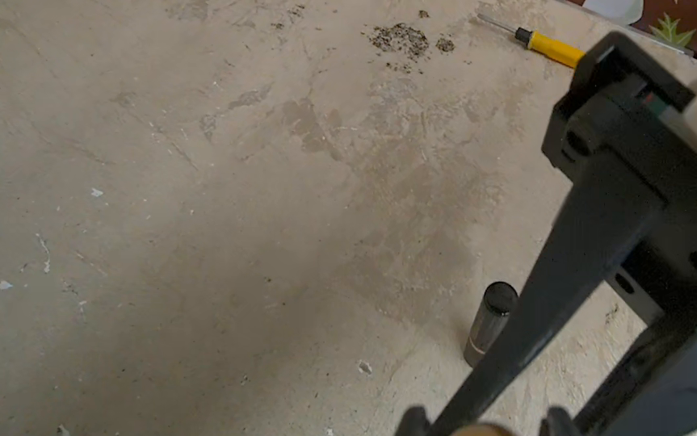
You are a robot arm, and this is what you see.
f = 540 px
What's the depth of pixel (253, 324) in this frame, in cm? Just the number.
39
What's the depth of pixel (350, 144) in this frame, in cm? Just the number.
46
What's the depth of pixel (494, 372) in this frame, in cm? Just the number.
12
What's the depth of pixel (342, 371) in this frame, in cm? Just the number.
37
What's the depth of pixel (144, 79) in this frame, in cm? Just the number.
51
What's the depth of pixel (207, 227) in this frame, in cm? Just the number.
43
